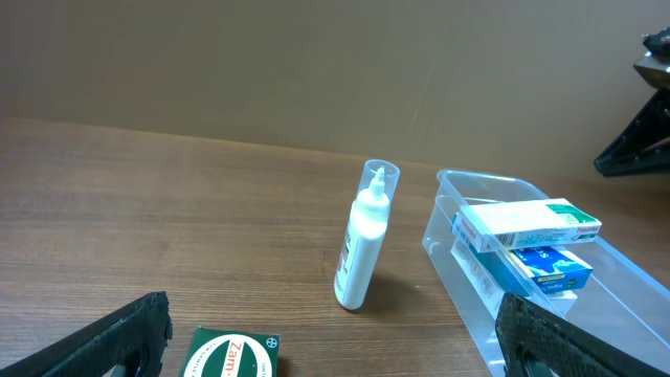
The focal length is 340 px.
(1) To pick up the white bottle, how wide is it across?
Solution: Approximately 3.2 cm.
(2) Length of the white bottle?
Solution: Approximately 13.9 cm.
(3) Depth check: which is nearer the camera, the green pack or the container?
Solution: The green pack.
